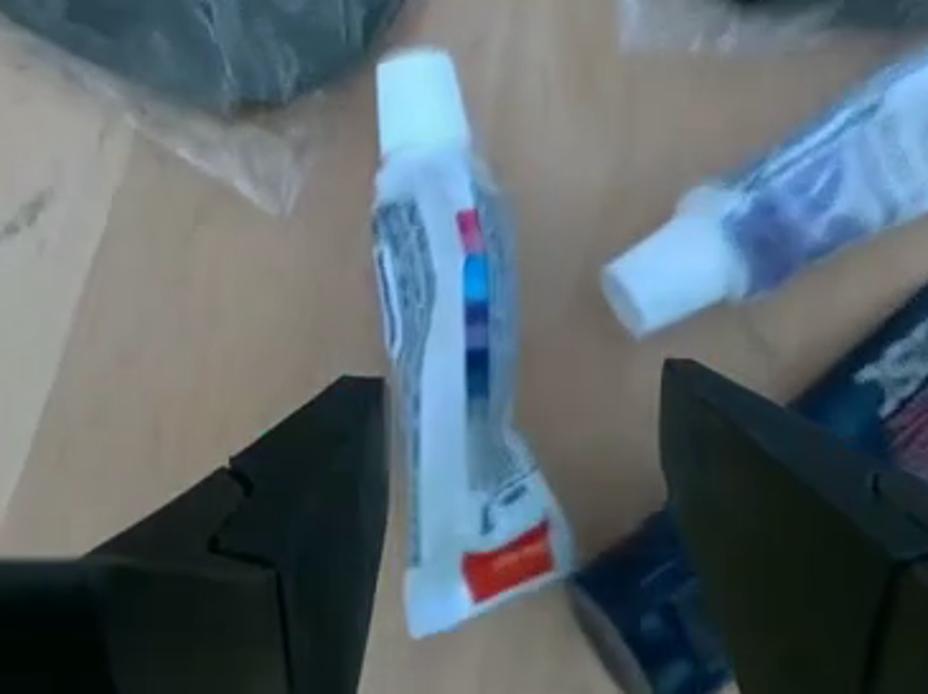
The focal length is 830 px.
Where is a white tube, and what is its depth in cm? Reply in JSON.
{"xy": [926, 136], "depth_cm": 15.8}
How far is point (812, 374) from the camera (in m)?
0.17
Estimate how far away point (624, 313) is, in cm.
15.7
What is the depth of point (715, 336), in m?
0.17
